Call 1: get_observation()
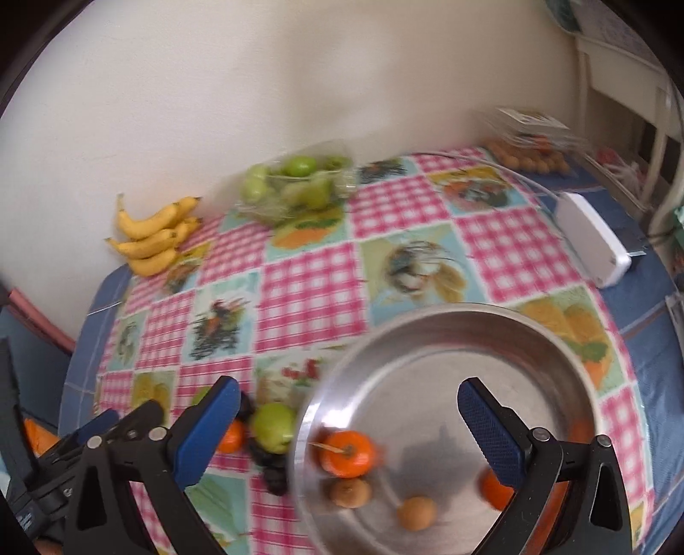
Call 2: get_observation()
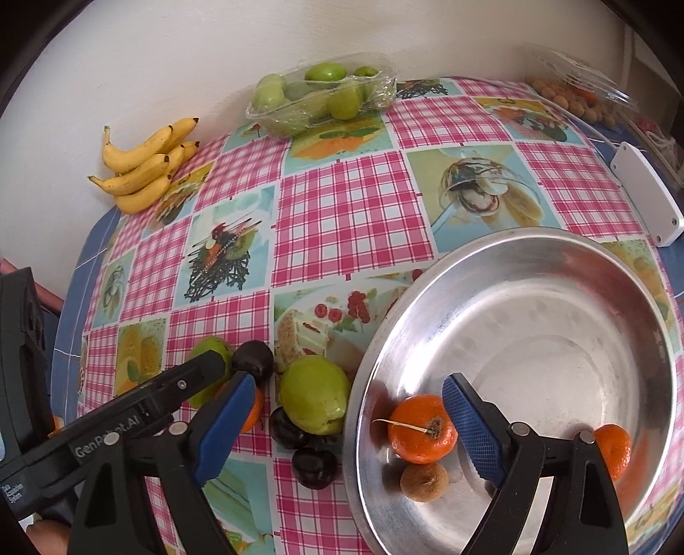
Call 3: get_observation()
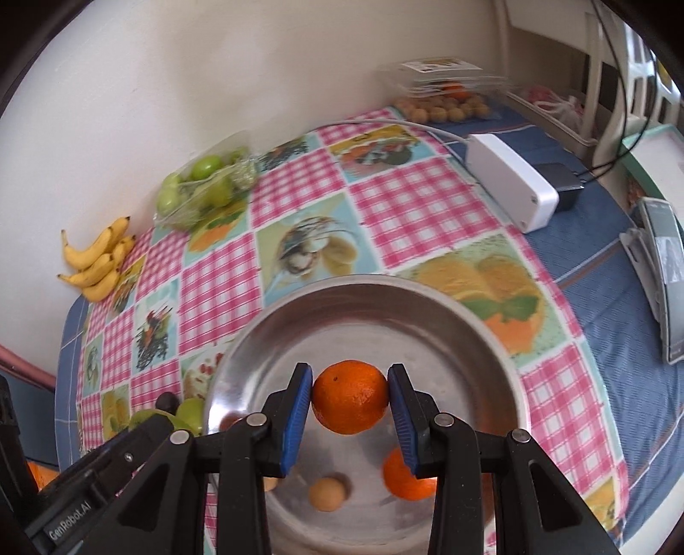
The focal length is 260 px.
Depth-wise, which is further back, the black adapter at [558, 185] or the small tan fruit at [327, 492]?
the black adapter
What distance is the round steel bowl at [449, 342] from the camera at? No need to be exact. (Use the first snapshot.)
21 cm
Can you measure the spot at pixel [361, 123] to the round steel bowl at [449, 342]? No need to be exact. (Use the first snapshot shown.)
38 cm
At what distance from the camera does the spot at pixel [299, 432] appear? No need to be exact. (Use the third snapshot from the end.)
18 cm
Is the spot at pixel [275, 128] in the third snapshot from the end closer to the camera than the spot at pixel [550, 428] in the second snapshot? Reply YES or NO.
NO
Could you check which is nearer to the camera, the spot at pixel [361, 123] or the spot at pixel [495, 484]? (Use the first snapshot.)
the spot at pixel [495, 484]
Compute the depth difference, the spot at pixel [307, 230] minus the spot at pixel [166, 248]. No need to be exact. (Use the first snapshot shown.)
-6 cm
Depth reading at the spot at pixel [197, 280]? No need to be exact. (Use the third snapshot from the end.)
37 cm
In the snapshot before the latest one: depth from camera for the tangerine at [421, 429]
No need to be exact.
11 cm
